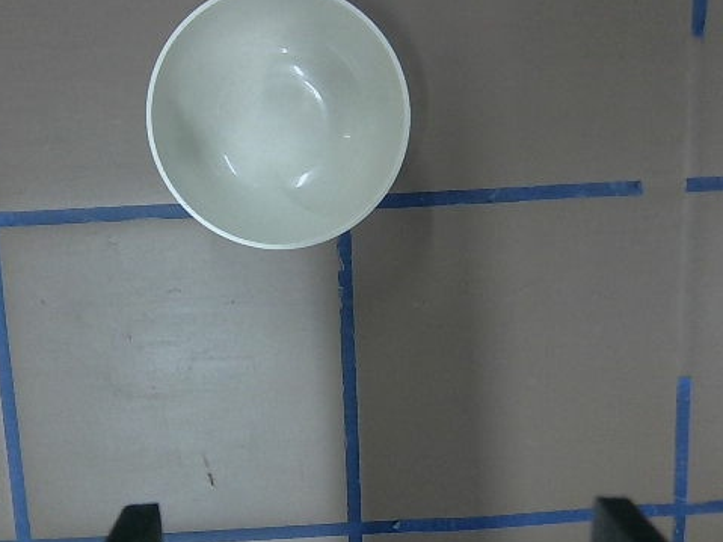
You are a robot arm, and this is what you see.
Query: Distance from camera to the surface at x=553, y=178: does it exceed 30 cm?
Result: yes
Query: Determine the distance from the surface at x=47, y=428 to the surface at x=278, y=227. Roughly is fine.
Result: Around 22 cm.
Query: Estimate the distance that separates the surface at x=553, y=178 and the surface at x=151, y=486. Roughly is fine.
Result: Straight line: 35 cm.
